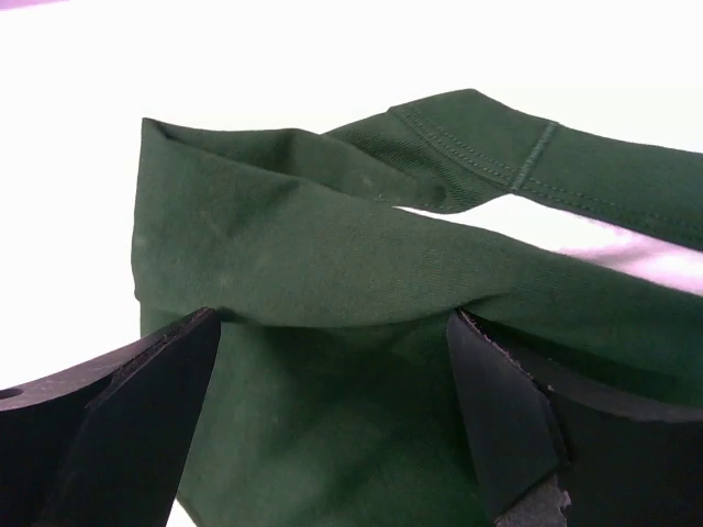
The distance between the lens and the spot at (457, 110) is 147 mm.
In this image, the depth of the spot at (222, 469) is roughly 178 mm.
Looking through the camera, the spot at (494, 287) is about 125 mm away.
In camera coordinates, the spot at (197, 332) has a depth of 127 mm.
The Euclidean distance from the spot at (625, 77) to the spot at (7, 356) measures 445 mm.
